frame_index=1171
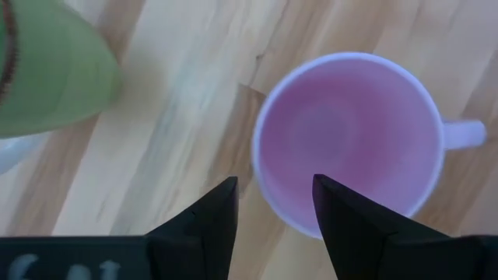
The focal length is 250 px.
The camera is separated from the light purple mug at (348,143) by 19.5 cm.
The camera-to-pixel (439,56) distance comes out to 19.8 cm.
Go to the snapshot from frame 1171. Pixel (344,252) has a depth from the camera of 7.8 cm.
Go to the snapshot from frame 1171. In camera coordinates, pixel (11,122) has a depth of 10.8 cm.
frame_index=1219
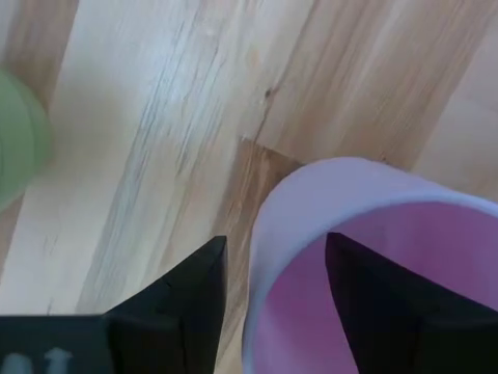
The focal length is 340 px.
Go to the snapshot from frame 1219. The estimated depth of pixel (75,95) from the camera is 16.2 cm.
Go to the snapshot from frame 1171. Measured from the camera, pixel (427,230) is 6.1 cm away.
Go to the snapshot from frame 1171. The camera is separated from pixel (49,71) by 11.1 cm.
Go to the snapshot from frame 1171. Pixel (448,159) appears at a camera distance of 20.7 cm.
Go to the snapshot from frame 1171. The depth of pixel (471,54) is 19.8 cm.
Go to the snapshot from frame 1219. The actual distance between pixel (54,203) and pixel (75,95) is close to 5.8 cm.
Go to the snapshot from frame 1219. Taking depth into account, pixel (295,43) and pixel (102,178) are 11.5 cm apart.
